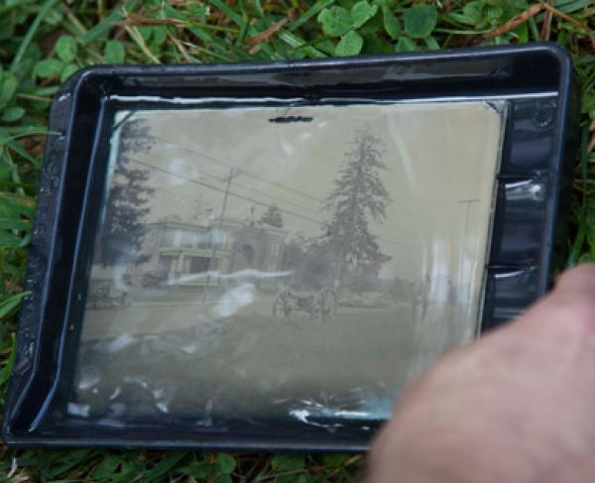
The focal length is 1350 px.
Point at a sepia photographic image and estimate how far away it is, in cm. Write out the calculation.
Position in the image: (285, 259)
Edges: (82, 333), (493, 179)
Size in the image = sqrt((493 - 82)^2 + (333 - 179)^2) = 439 px
Actual size ≈ 22.5 cm
Depth = focal length * actual size / size in the image = 1350 * 22.5 / 439 = 69.2 cm
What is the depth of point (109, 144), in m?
0.733
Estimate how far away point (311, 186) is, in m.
0.697
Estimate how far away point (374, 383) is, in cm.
66.2
